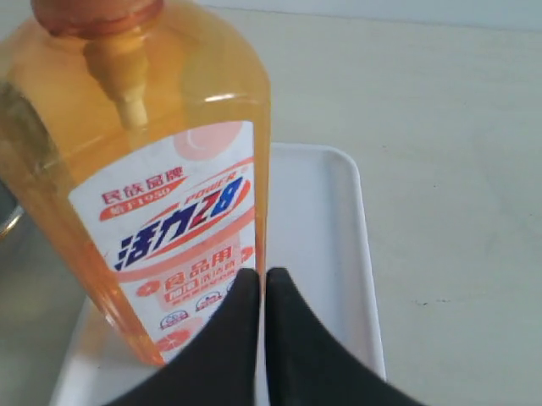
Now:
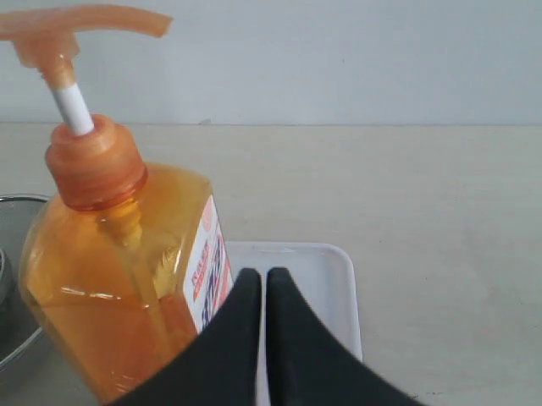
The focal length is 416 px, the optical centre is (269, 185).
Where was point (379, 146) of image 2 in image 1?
[387, 44]
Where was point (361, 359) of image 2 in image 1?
[368, 266]
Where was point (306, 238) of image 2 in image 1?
[307, 139]
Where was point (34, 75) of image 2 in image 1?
out of view
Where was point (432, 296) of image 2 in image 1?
[443, 205]
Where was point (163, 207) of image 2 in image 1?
[180, 49]
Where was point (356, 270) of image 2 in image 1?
[361, 175]
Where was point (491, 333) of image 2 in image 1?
[504, 245]
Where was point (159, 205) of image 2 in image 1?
[175, 44]
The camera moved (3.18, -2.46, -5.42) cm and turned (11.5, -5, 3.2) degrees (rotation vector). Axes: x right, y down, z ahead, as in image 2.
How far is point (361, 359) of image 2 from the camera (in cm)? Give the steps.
Same point in image 1: (368, 266)
Lens distortion: small
With the camera's turn undone = (368, 266) rotated by (-11.5, 5, -3.2) degrees = (422, 354)
Parallax in x = 422 − 361 = 61 px
Pixels from centre = 422 − 269 = 153 px
Depth = (focal length × move right − pixels from centre × move ahead) / parallax = (416 × 3.18 − 153 × (-5.42)) / 61 = (1322.88 − (-829.26)) / 61 = 2152.14 / 61 = 35.3 cm
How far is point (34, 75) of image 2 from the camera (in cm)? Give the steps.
Same point in image 1: out of view, so can't triangulate
Depth by eye ≈ 68.0 cm
